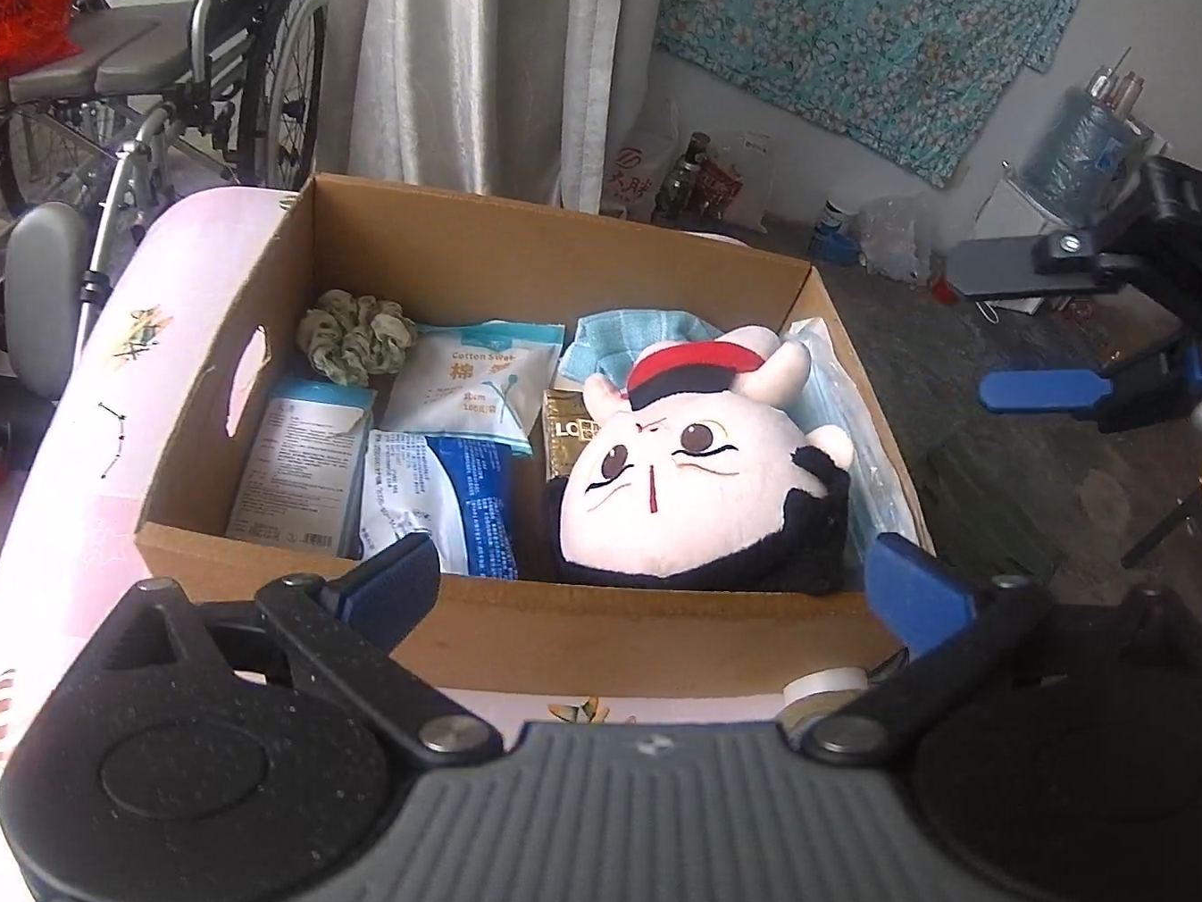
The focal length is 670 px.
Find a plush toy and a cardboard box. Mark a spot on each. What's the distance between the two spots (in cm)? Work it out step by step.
Plush toy: pixel (698, 486), depth ≈ 30.8 cm
Cardboard box: pixel (455, 256), depth ≈ 45.9 cm
Difference in the image plane ≈ 21.2 cm
Depth difference = 45.9 − 30.8 = 15.1 cm
Straight-line distance = √(difference in the image plane² + depth difference²) = √(21.2² + 15.1²) = 26.0 cm
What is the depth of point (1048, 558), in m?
0.829
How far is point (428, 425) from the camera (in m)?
0.400
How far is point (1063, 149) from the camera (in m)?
1.638
